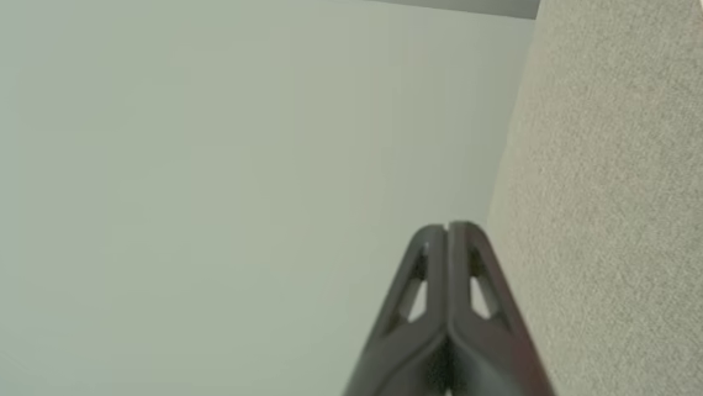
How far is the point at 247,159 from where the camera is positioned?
35.79 inches

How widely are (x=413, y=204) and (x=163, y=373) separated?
0.575 m

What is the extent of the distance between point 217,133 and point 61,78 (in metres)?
0.207

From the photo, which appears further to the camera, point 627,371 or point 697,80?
point 627,371

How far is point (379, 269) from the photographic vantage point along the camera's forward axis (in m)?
1.013

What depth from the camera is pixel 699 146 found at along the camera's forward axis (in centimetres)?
21.6

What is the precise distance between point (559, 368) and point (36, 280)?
37.02 inches

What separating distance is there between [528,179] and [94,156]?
698 mm

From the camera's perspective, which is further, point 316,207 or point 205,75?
point 316,207

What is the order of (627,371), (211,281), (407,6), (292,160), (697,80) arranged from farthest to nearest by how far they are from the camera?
(211,281), (292,160), (407,6), (627,371), (697,80)

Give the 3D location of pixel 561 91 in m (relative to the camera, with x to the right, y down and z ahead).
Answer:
(0.126, -0.064, 0.353)

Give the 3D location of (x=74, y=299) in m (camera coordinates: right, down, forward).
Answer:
(-0.454, 0.168, 1.061)

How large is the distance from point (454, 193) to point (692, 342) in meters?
0.726

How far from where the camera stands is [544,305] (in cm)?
35.6

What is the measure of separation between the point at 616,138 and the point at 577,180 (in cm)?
4.4

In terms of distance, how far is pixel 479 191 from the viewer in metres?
0.931

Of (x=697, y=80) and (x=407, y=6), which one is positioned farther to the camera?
(x=407, y=6)

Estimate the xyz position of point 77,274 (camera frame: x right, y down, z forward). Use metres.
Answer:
(-0.437, 0.123, 1.029)

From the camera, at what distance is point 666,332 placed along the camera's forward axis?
23.1cm

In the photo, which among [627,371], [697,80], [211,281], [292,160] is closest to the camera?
[697,80]

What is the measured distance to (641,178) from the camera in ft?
0.833

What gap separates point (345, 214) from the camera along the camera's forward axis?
96.2cm

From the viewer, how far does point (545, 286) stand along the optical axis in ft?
1.158
